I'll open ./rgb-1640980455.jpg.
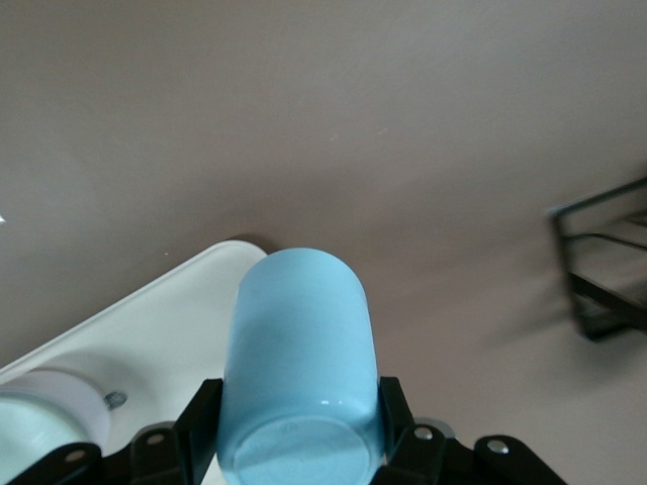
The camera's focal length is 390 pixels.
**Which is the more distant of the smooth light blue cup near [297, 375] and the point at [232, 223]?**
the point at [232, 223]

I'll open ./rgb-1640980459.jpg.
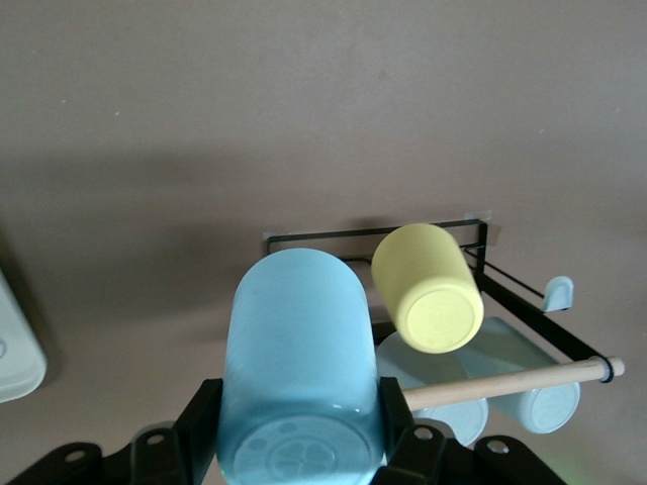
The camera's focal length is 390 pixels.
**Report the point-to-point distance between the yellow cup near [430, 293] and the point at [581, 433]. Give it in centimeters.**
approximately 51.6 cm

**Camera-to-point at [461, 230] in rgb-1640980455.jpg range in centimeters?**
approximately 33.1 cm

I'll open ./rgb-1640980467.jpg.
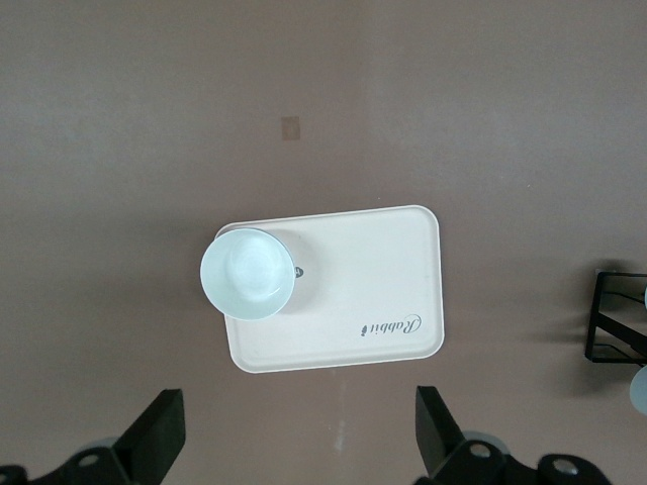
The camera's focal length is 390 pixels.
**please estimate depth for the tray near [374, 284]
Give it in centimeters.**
approximately 54.7 cm

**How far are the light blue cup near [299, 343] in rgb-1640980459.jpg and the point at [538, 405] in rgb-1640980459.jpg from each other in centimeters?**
approximately 23.5 cm

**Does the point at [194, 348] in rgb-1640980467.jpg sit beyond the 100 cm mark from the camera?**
no

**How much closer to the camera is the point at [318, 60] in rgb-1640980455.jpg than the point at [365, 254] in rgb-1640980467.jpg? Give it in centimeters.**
25.0 cm

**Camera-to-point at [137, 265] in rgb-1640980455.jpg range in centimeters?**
approximately 32.7 cm

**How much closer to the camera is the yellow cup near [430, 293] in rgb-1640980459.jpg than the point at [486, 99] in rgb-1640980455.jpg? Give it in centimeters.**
5.2 cm

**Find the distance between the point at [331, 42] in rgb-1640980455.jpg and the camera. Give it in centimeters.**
approximately 28.6 cm

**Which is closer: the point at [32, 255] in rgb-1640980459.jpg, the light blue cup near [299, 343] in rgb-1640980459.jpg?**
the light blue cup near [299, 343] in rgb-1640980459.jpg

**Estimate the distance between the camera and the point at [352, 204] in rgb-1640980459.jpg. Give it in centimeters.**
approximately 38.4 cm

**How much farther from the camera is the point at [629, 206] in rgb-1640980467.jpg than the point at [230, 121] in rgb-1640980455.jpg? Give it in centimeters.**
22.5 cm

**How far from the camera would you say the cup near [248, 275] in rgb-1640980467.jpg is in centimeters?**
approximately 53.0 cm

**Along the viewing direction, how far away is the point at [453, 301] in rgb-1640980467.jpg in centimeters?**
approximately 55.2 cm

